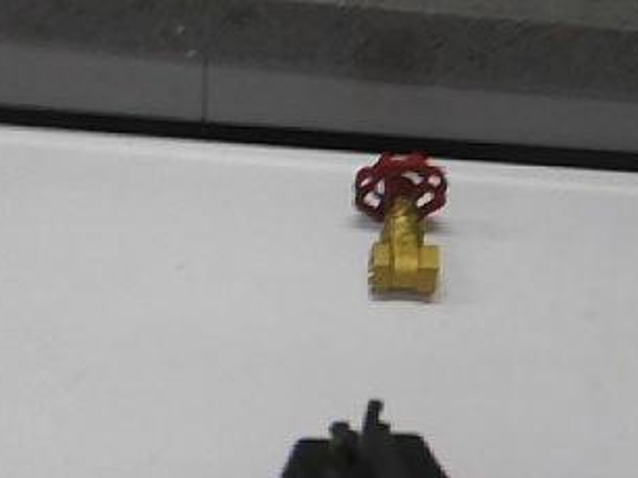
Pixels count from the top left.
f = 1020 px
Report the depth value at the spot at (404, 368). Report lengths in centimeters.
The camera is 48.4 centimeters from the spot at (404, 368).

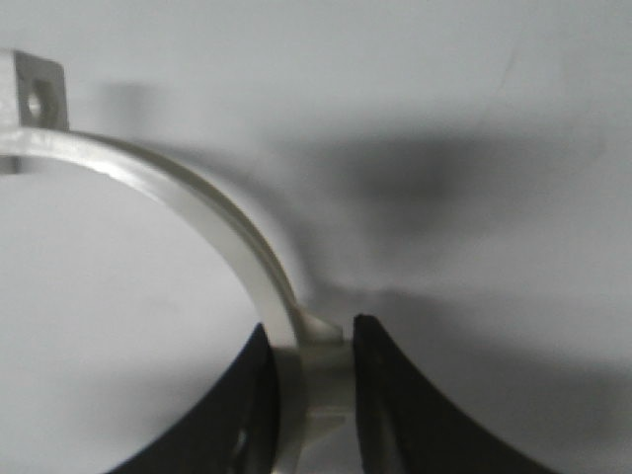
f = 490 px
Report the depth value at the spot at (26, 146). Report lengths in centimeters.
The camera is 10.1 centimeters from the spot at (26, 146).

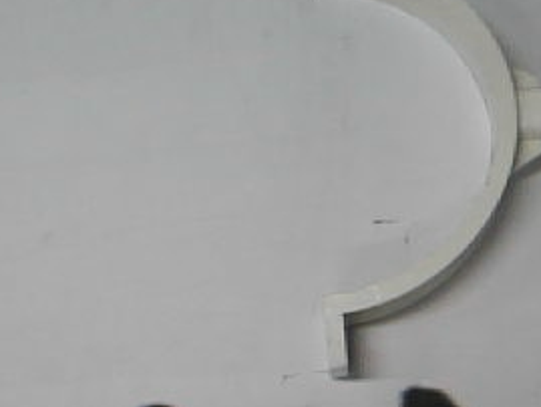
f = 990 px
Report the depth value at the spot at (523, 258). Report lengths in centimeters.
The camera is 30.9 centimeters from the spot at (523, 258).

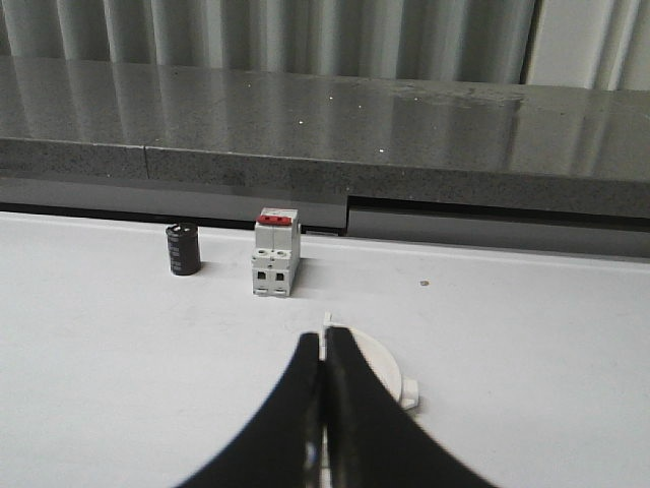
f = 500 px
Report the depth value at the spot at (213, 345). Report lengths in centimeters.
The camera is 41.6 centimeters from the spot at (213, 345).

